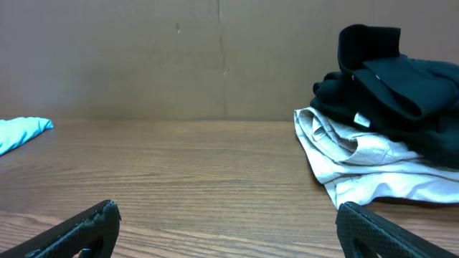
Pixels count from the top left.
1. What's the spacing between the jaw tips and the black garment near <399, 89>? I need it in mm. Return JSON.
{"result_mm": 321}
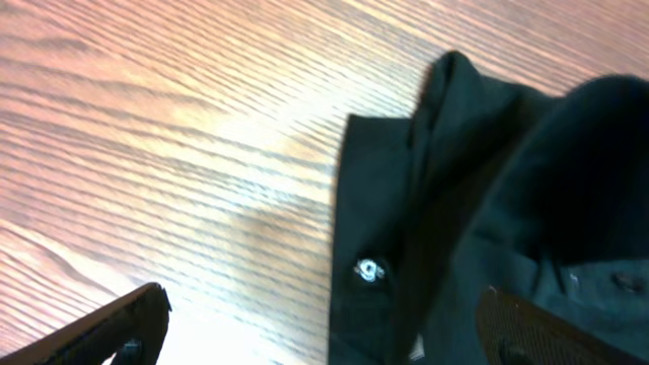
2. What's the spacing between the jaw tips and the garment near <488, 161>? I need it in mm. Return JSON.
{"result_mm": 155}
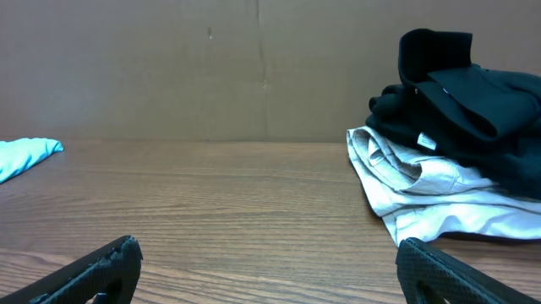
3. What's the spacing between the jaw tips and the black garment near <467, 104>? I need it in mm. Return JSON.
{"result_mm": 321}
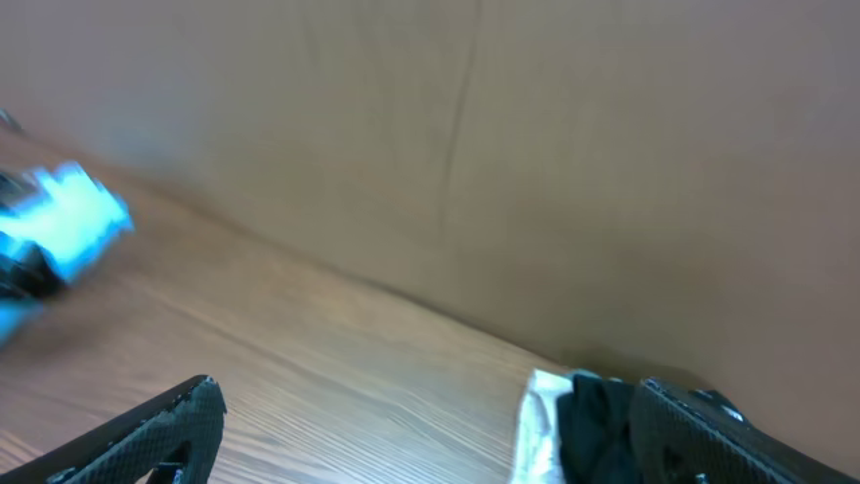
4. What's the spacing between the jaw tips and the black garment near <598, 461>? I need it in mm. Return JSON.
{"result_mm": 400}
